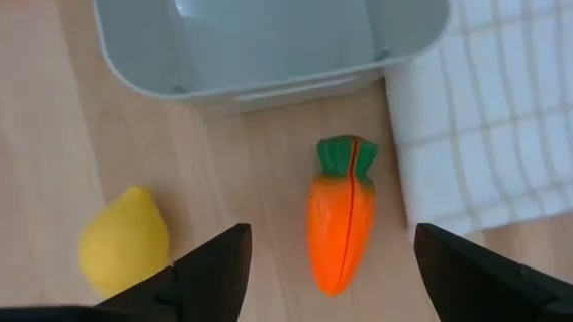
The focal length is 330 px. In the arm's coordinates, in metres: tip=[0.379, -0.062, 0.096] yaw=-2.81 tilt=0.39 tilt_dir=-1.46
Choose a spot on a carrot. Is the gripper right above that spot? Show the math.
Carrot: pixel (341, 200)
Spot straight below the gripper: (314, 223)
Offset right in the image ≈ 0.014 m
Offset up in the image ≈ 0.012 m
Image right, in the arm's axes = (cos(yaw), sin(yaw)) = (cos(-2.81), sin(-2.81)) = (-0.946, -0.326)
Image up, in the arm's axes = (-sin(yaw), cos(yaw)) = (0.326, -0.946)
Move = offset right · image right + offset up · image up = 0.014 · (-0.946, -0.326) + 0.012 · (0.326, -0.946) = (-0.009, -0.016) m
Goal = tip + move = (0.379, -0.062) + (-0.009, -0.016) = (0.370, -0.078) m
Length of the move = √((-0.009)² + (-0.016)²) = 0.018 m
Lined up (within 0.02 m)? 0.018 < 0.02, so yes
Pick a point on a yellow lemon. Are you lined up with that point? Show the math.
Yellow lemon: pixel (123, 252)
Spot straight below the gripper: (314, 223)
Offset right in the image ≈ -0.097 m
Offset up in the image ≈ -0.014 m
Image right, in the arm's axes = (cos(yaw), sin(yaw)) = (cos(-2.81), sin(-2.81)) = (-0.946, -0.326)
Image up, in the arm's axes = (-sin(yaw), cos(yaw)) = (0.326, -0.946)
Move = offset right · image right + offset up · image up = -0.097 · (-0.946, -0.326) + (-0.014) · (0.326, -0.946) = (0.087, 0.045) m
Goal = tip + move = (0.379, -0.062) + (0.087, 0.045) = (0.466, -0.017) m
Length of the move = √(0.087² + 0.045²) = 0.098 m
Lined up (within 0.02 m)? 0.098 ≥ 0.02, so no
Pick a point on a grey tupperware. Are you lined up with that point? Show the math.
Grey tupperware: pixel (258, 52)
Spot straight below the gripper: (314, 223)
Offset right in the image ≈ -0.033 m
Offset up in the image ≈ 0.102 m
Image right, in the arm's axes = (cos(yaw), sin(yaw)) = (cos(-2.81), sin(-2.81)) = (-0.946, -0.326)
Image up, in the arm's axes = (-sin(yaw), cos(yaw)) = (0.326, -0.946)
Move = offset right · image right + offset up · image up = -0.033 · (-0.946, -0.326) + 0.102 · (0.326, -0.946) = (0.064, -0.086) m
Goal = tip + move = (0.379, -0.062) + (0.064, -0.086) = (0.443, -0.148) m
Length of the move = √(0.064² + (-0.086)²) = 0.107 m
Lined up (within 0.02 m)? 0.107 ≥ 0.02, so no
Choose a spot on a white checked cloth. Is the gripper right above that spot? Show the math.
White checked cloth: pixel (509, 98)
Spot straight below the gripper: (314, 223)
Offset right in the image ≈ 0.126 m
Offset up in the image ≈ 0.076 m
Image right, in the arm's axes = (cos(yaw), sin(yaw)) = (cos(-2.81), sin(-2.81)) = (-0.946, -0.326)
Image up, in the arm's axes = (-sin(yaw), cos(yaw)) = (0.326, -0.946)
Move = offset right · image right + offset up · image up = 0.126 · (-0.946, -0.326) + 0.076 · (0.326, -0.946) = (-0.094, -0.113) m
Goal = tip + move = (0.379, -0.062) + (-0.094, -0.113) = (0.285, -0.175) m
Length of the move = √((-0.094)² + (-0.113)²) = 0.147 m
Lined up (within 0.02 m)? 0.147 ≥ 0.02, so no
